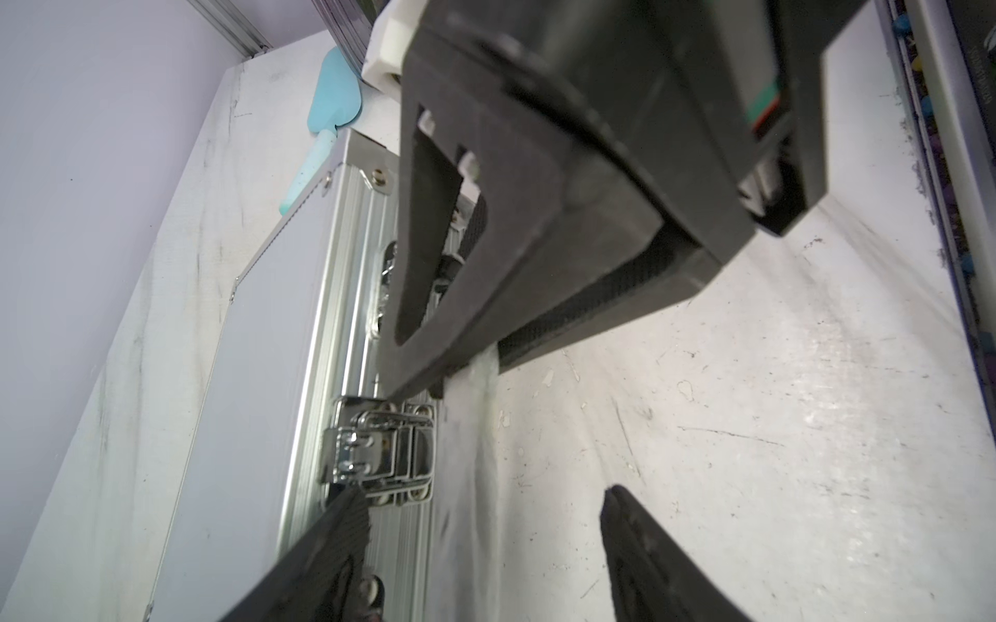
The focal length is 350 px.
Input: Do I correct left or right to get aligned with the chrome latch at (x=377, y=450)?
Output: The answer is left.
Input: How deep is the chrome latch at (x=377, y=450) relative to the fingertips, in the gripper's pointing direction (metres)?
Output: 0.012 metres.
